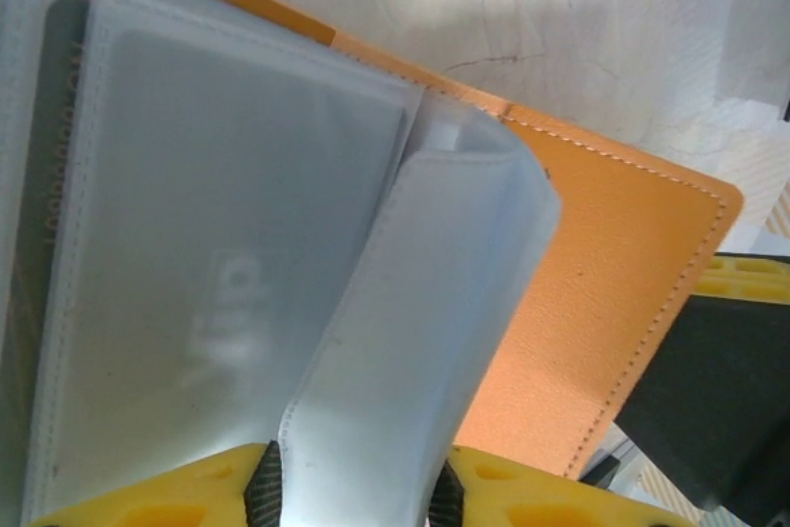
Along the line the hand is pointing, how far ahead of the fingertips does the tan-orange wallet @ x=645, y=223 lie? I'd say 3.7 centimeters.
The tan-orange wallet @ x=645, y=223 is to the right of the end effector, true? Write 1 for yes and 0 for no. 1
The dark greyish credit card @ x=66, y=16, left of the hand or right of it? Left, I think.
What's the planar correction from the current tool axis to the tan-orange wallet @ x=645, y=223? Shift 6.2 centimeters right and 3.3 centimeters up.
